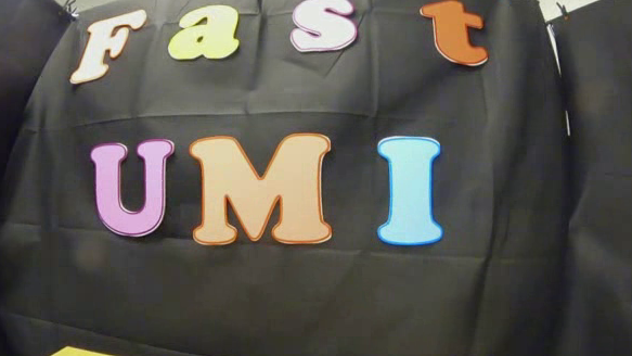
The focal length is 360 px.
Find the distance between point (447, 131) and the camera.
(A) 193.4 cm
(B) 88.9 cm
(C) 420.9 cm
B
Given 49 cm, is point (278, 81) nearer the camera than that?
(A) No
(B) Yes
A
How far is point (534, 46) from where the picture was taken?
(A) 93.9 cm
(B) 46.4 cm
A
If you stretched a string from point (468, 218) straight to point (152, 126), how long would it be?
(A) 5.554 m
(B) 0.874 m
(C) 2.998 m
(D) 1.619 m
B
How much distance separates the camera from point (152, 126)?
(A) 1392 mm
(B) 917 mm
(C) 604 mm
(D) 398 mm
B
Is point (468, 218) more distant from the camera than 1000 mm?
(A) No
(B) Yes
A
